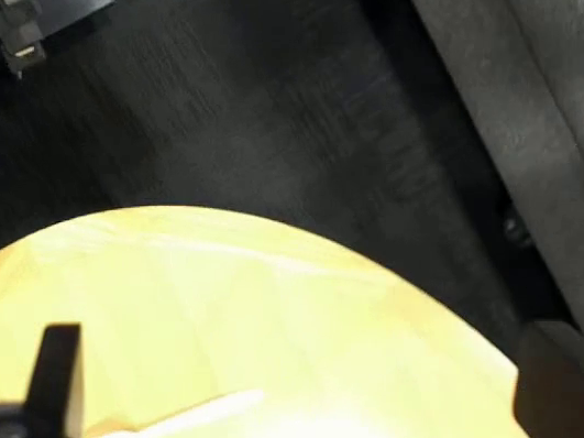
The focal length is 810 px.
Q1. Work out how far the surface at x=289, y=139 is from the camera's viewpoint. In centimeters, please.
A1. 120.8 centimeters or so.

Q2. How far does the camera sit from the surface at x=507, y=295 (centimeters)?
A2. Roughly 133.8 centimeters from the viewpoint.

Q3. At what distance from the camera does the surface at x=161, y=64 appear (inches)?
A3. Depth: 44.9 inches.

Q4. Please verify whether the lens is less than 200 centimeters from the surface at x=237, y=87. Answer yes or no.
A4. Yes

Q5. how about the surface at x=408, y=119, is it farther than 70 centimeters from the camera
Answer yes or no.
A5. Yes

